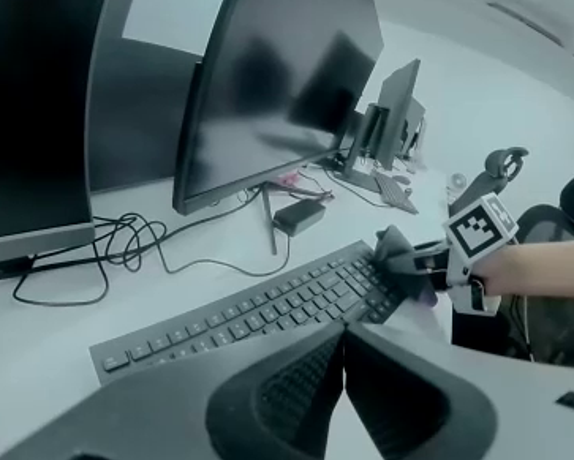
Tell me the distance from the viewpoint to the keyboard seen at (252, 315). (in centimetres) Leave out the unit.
25.2

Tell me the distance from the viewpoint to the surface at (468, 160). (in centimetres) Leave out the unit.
255.2

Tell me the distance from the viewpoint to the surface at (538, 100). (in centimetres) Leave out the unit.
178.1

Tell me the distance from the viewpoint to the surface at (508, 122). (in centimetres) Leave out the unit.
211.3

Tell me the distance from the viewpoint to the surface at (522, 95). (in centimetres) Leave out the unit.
189.3

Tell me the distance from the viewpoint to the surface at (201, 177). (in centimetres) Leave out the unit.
23.4

